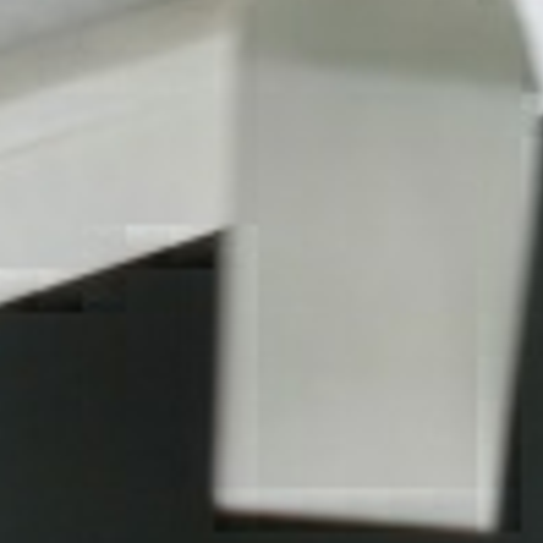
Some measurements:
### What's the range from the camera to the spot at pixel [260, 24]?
Its depth is about 0.087 metres.

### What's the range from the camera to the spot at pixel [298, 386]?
Its depth is about 0.090 metres.

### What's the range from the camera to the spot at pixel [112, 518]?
Its depth is about 0.274 metres.

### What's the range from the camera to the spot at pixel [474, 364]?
Its depth is about 0.089 metres.

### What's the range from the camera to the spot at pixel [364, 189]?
Its depth is about 0.085 metres.

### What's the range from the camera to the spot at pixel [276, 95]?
Its depth is about 0.083 metres.

